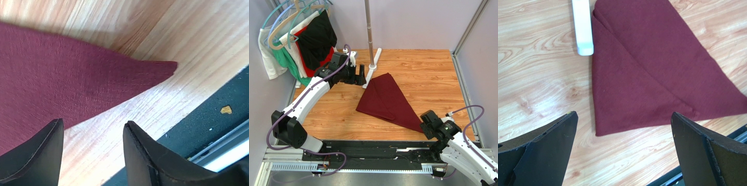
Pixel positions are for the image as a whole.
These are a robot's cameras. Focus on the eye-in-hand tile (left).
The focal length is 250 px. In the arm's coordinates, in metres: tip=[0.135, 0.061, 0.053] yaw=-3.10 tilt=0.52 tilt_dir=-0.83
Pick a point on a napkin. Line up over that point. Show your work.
Napkin: pixel (165, 66)
Where the gripper would land: (112, 97)
Offset right in the picture ≈ 0.035 m
Offset up in the picture ≈ 0.029 m
Picture right, in the arm's axes = (cos(yaw), sin(yaw)) = (cos(-3.10), sin(-3.10)) = (-0.999, -0.042)
Picture up, in the arm's axes = (-sin(yaw), cos(yaw)) = (0.042, -0.999)
Move = offset right · picture right + offset up · picture up = 0.035 · (-0.999, -0.042) + 0.029 · (0.042, -0.999) = (-0.034, -0.030) m
Goal = tip + move = (0.135, 0.061) + (-0.034, -0.030) = (0.101, 0.031) m
Length of the move = √((-0.034)² + (-0.030)²) = 0.045 m
Already lined up (within 0.02 m)? 0.045 ≥ 0.02, so no
